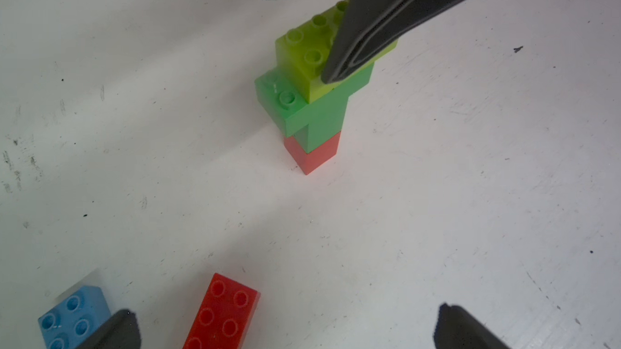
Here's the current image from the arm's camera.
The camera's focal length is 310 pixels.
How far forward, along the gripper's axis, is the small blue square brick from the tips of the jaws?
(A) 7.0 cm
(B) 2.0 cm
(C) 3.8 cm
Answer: A
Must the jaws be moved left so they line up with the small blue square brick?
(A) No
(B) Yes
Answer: B
